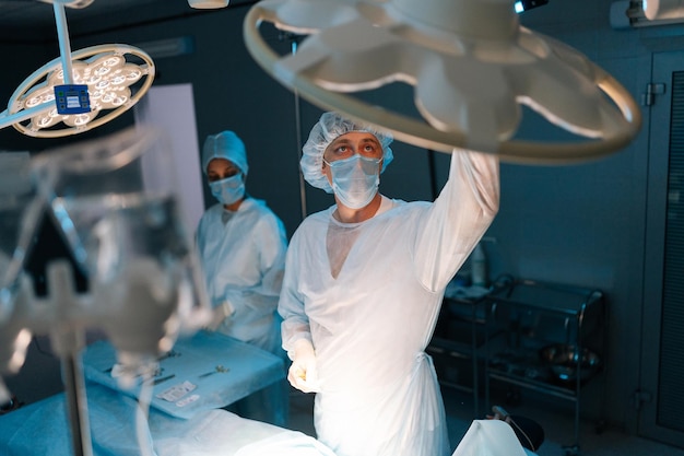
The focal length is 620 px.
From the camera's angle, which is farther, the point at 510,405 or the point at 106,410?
the point at 510,405

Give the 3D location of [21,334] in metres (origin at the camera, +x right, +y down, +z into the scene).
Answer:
(-0.34, 0.11, 0.65)

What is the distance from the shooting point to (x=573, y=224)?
11.6 feet

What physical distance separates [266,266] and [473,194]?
1952 mm

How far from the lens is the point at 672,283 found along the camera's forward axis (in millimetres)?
3264

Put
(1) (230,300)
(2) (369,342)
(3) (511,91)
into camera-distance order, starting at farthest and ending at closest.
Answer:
(1) (230,300) → (2) (369,342) → (3) (511,91)

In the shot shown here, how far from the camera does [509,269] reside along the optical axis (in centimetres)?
384

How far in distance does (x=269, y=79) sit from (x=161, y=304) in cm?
431

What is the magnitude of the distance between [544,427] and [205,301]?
3.42m

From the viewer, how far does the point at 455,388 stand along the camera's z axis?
4.01 meters

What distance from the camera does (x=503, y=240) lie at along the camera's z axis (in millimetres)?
3822

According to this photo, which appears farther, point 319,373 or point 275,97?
point 275,97

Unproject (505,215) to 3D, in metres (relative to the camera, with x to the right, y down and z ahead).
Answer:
(1.00, -0.07, 3.78)

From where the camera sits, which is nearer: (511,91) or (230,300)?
(511,91)

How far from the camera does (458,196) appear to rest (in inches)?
56.0

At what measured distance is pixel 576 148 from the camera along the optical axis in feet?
1.99

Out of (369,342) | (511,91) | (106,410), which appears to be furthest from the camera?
(106,410)

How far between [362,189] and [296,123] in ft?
9.20

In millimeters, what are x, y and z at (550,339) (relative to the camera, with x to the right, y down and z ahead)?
(1261, 675, 3738)

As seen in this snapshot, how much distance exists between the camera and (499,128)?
2.05 feet

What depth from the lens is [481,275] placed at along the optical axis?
3.81m

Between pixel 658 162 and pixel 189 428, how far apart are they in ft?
8.54

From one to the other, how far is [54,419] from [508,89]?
87.4 inches
